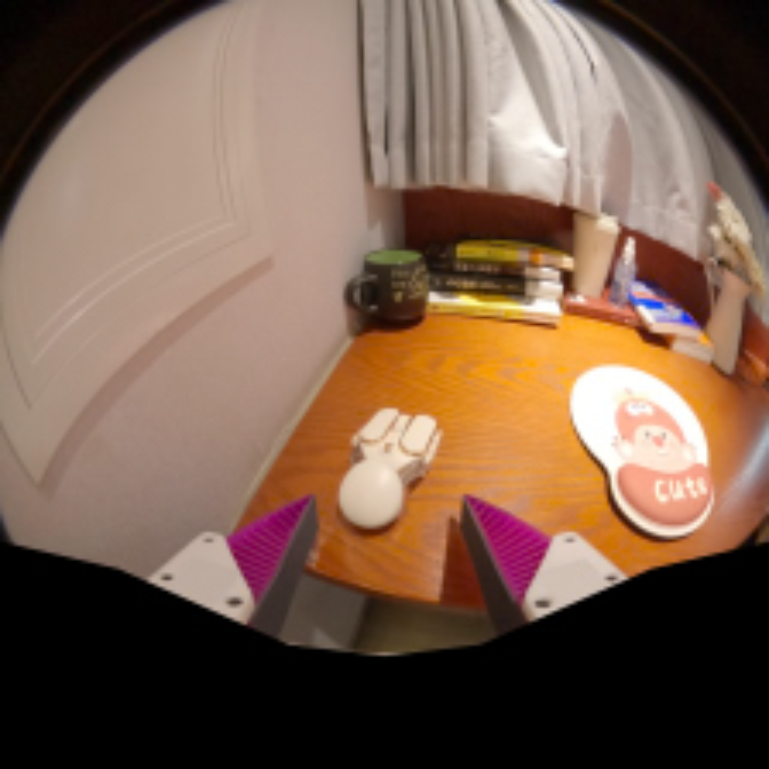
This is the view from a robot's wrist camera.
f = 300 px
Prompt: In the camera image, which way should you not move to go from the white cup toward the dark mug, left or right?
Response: right

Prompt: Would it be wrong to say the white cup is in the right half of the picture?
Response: no

